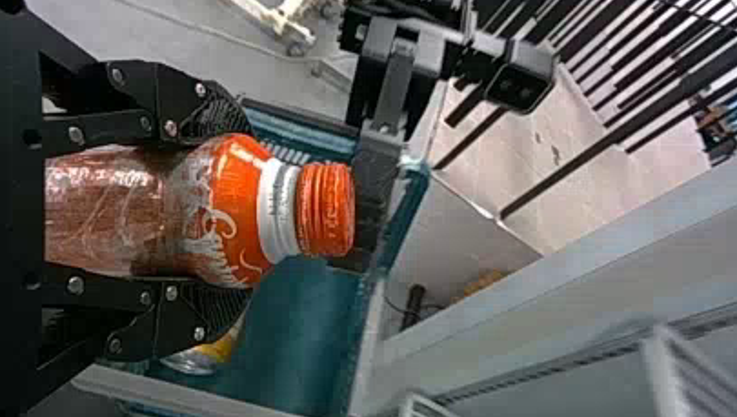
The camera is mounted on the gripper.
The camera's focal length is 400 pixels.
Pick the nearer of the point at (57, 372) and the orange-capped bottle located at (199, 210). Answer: the point at (57, 372)
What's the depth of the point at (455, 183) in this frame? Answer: 127.8 cm
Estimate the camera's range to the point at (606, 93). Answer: 324.8 cm
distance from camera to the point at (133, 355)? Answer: 11.2 cm
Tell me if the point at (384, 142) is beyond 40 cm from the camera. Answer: no
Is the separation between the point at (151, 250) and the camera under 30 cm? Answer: yes
